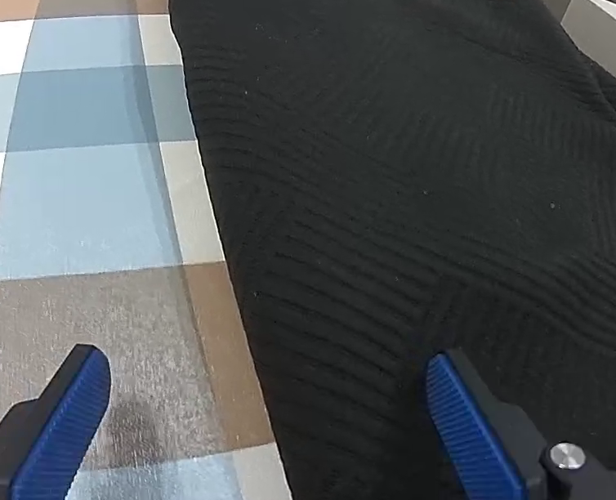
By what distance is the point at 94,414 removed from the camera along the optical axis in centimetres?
10.5

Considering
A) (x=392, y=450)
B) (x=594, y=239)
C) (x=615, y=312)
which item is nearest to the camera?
(x=392, y=450)

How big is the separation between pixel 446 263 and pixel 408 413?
54 mm

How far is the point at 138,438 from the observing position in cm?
13.1

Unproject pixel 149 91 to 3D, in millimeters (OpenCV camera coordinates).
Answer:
(-79, -80, 237)

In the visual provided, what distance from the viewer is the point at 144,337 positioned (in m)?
0.152

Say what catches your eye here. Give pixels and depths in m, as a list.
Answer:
- black knit garment (429, 196): 0.176 m

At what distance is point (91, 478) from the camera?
0.119m

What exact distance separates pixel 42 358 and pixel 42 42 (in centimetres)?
20.4

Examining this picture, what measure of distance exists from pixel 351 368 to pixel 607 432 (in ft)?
0.304

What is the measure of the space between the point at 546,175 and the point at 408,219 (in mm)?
87

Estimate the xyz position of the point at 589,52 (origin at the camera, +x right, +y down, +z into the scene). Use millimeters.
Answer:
(352, -233, 515)

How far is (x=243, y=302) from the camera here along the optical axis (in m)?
0.147

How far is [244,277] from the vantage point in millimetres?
149

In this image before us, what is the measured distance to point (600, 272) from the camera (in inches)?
6.87

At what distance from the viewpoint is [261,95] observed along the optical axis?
0.187 m

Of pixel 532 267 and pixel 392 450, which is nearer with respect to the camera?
pixel 392 450

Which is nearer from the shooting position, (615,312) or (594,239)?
(615,312)
